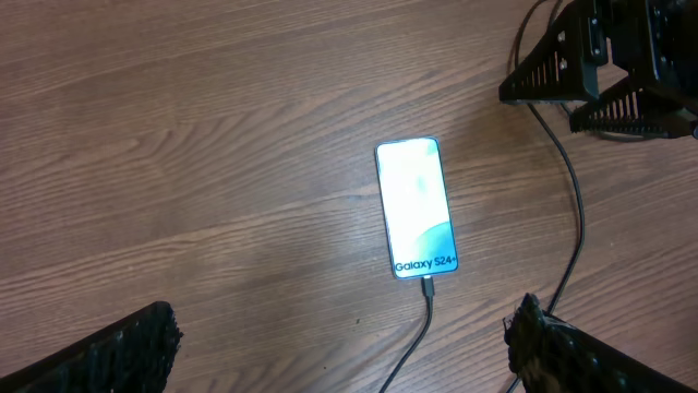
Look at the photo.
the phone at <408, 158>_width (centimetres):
7.4
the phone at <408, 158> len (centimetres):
15.5
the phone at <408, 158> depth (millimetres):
415
